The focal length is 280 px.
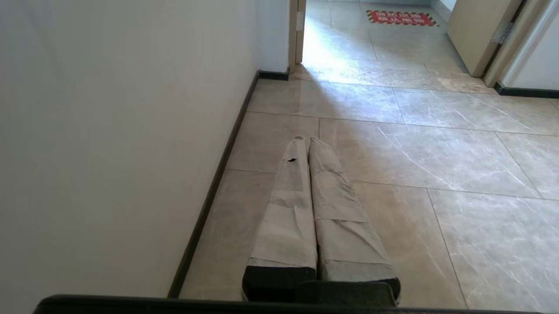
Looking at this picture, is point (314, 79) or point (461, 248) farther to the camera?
point (314, 79)

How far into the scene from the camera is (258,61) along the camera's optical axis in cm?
160.8

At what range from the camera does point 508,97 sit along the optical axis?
153.3 centimetres

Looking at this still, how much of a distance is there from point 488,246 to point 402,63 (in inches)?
53.03

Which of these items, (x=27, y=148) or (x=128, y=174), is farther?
(x=128, y=174)

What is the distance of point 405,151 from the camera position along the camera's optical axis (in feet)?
3.920

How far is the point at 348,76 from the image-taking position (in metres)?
1.696

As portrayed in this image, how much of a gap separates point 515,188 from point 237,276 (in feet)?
3.448

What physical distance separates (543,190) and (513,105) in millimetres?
646

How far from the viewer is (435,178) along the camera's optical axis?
1.079m

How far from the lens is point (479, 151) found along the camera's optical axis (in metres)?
1.199

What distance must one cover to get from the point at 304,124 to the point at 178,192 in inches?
29.61

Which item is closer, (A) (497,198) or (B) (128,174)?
(B) (128,174)

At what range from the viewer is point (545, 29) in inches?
52.78

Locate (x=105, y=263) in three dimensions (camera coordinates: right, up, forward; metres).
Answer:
(-0.290, -0.169, 0.473)

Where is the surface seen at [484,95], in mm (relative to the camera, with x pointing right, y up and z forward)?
(1134, 371, 1555)

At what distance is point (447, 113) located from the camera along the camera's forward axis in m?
1.413
